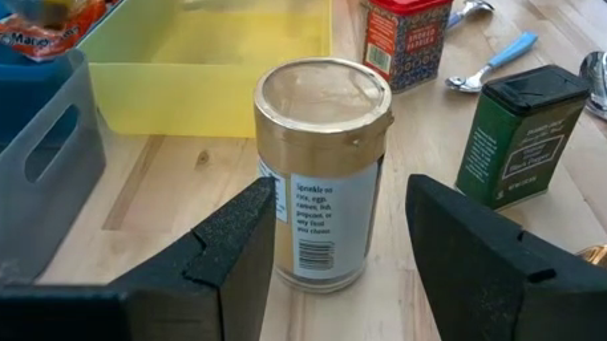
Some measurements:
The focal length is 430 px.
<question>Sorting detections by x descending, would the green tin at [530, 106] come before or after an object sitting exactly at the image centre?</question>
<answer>before</answer>
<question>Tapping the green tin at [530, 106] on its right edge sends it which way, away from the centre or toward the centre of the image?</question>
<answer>toward the centre</answer>
